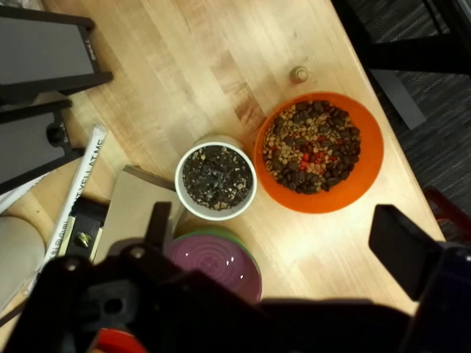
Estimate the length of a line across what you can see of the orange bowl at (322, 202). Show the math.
Physical size: about 12.7 cm
Edges: (256, 169), (382, 135)
Size in pixels = sqrt((382 - 256)^2 + (169 - 135)^2) = 131 px
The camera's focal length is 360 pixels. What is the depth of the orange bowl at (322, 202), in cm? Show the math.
Distance = focal length * physical size / size in pixels = 360 * 12.7 / 131 = 34.9 cm
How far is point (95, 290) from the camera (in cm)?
10.6
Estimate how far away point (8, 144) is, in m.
0.309
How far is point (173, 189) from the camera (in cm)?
40.2
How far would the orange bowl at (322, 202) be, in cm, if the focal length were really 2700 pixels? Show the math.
Distance = focal length * physical size / size in pixels = 2700 * 12.7 / 131 = 261.8 cm
